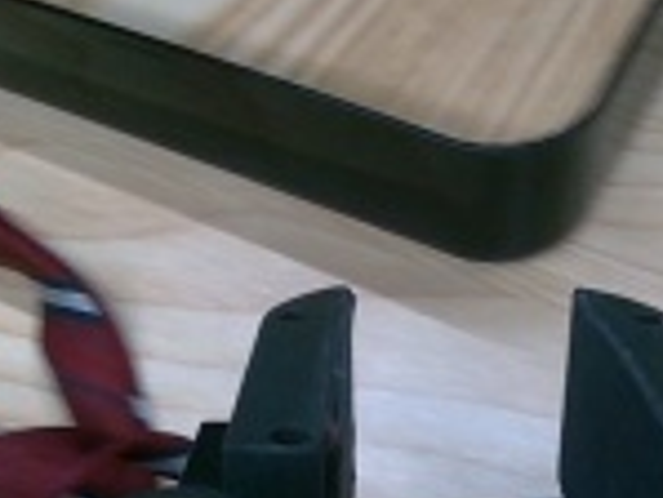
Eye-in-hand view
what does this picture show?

a close-up of a pale wood-grain surface with a dark-rimmed, rounded-corner object on it, two dark gripper fingers at the bottom, and a red striped strip of fabric at the lower left.

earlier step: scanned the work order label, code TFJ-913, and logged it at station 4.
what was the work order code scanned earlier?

it was TFJ-913

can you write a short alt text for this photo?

dark gripper fingers over a wood-grain surface, near a black-edged object and some red striped fabric.

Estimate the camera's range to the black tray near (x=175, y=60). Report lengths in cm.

That's 17.9 centimetres.

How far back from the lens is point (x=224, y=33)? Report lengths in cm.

It's 21.3 centimetres away.

